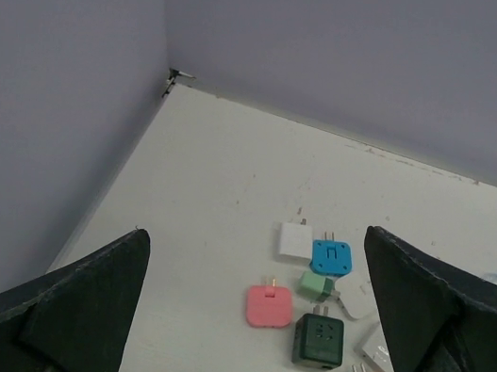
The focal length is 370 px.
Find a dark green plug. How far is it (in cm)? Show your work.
Position in the image: (320, 333)
Endpoints: (316, 367), (321, 316)
Span in the image = √((321 − 316)² + (367 − 316)²) = 51 px
True span ≈ 6.3 cm
Distance = focal length × true span / span in the image = 370 × 6.3 / 51 = 45.7 cm
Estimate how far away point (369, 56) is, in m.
0.627
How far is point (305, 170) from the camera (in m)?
0.685
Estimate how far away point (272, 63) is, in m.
0.688
